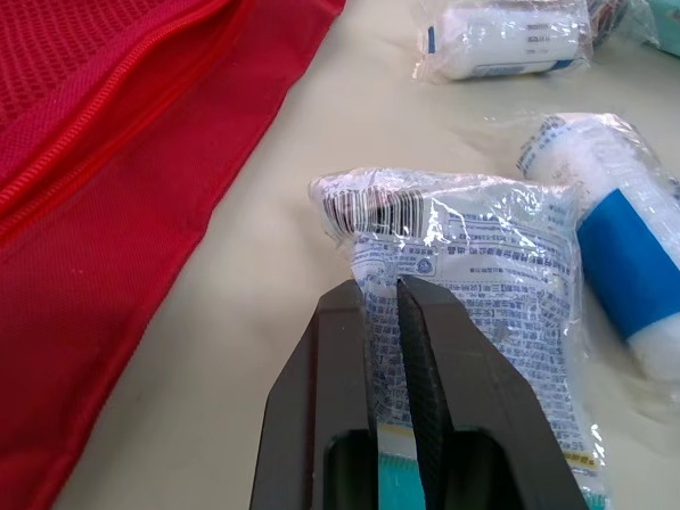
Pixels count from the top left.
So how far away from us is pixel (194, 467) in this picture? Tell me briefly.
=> Estimated at 8.6 cm.
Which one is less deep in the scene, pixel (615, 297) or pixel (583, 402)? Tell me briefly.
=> Pixel (583, 402).
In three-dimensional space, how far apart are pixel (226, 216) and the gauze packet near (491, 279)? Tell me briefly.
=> That's roughly 7.0 cm.
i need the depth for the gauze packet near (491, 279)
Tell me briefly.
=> 10.4 cm, roughly.
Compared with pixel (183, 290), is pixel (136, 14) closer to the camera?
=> No
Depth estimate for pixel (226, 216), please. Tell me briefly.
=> I'd estimate 12.0 cm.
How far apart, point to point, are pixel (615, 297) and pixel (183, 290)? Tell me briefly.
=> I'd say 11.9 cm.
